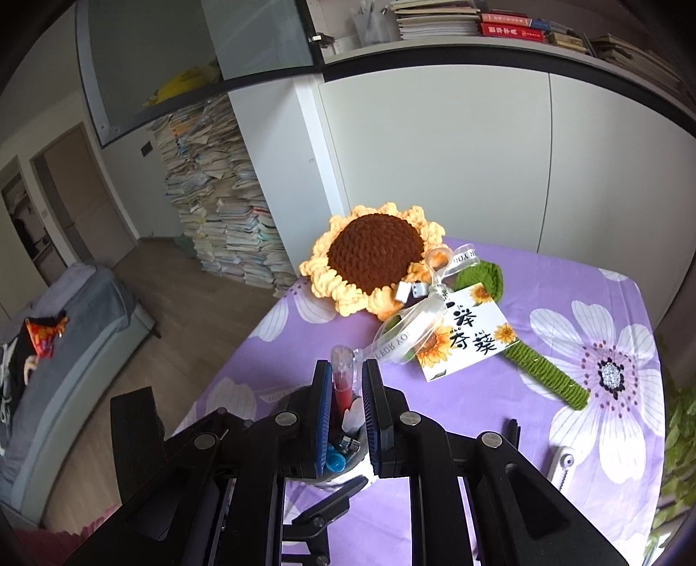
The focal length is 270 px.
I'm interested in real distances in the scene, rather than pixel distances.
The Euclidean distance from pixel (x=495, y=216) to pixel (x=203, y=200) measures 48 inches.
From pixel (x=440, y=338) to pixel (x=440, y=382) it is 2 inches.
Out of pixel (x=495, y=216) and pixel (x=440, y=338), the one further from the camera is pixel (x=495, y=216).
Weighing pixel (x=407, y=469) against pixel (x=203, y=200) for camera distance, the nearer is pixel (x=407, y=469).
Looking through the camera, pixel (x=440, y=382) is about 10 inches away.
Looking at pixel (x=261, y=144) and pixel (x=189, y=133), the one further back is pixel (x=189, y=133).
